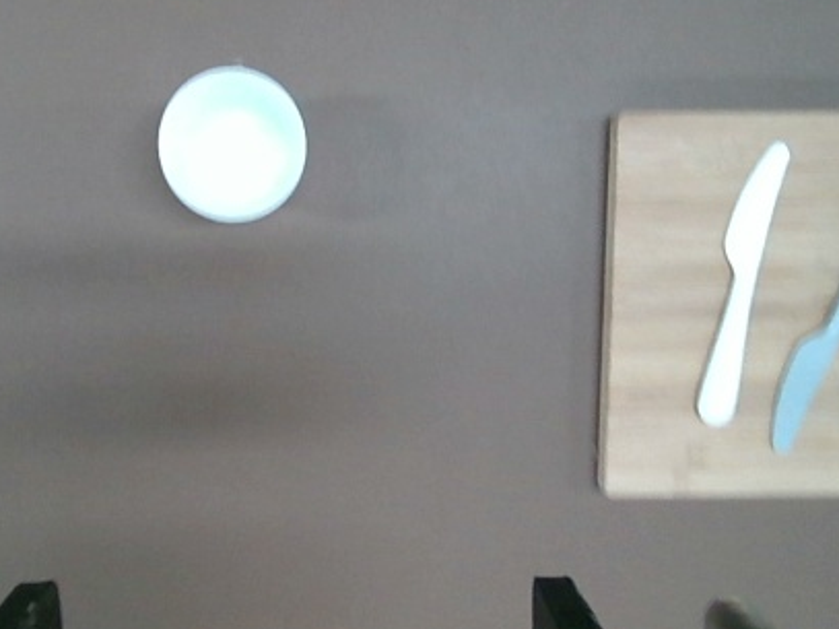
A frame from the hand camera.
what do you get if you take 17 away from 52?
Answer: 52 minus 17 is 35.
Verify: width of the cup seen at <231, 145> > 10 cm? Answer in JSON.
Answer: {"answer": false}
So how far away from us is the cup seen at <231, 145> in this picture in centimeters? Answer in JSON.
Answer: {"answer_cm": 42.5}
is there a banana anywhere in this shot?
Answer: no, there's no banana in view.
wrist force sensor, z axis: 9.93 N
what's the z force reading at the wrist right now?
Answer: 9.93 N
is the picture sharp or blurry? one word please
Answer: blurry
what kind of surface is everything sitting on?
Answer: it's all on a plain, flat grey-brown surface.
